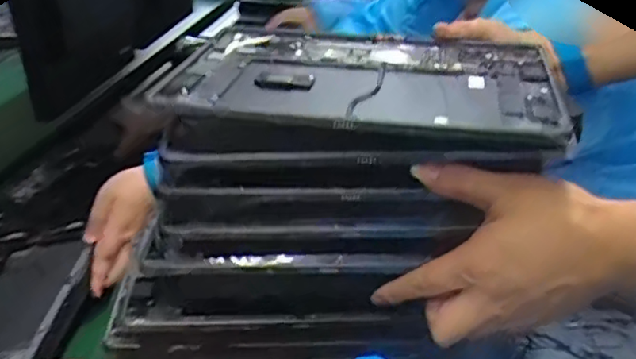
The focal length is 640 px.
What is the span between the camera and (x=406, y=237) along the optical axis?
1.348ft

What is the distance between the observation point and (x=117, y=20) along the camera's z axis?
1.151 m

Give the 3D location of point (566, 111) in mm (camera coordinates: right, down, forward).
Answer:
(146, -40, 373)

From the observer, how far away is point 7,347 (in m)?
0.540

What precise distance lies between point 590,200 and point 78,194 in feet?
2.263

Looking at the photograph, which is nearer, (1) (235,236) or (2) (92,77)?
(1) (235,236)

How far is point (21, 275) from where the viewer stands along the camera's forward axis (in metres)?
0.639

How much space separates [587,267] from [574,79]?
0.171m

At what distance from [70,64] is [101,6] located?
127 mm

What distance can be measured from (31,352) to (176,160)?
0.251 metres

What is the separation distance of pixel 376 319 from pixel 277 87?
18.0 centimetres

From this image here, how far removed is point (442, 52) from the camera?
47.8 cm

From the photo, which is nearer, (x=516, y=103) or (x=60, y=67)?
(x=516, y=103)

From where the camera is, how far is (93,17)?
1.064m

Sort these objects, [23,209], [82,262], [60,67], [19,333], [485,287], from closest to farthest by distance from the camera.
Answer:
1. [485,287]
2. [19,333]
3. [82,262]
4. [23,209]
5. [60,67]

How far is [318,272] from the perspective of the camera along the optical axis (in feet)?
1.401

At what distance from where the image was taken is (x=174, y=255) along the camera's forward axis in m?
0.425

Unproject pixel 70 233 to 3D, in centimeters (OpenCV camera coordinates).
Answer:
(-27.6, 6.0, 70.9)

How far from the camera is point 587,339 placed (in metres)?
0.609

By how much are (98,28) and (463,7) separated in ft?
2.090

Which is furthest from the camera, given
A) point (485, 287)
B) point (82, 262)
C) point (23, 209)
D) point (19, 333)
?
point (23, 209)

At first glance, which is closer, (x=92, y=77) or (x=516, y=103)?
(x=516, y=103)

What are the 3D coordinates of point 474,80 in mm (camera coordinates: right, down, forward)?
(107, -67, 432)
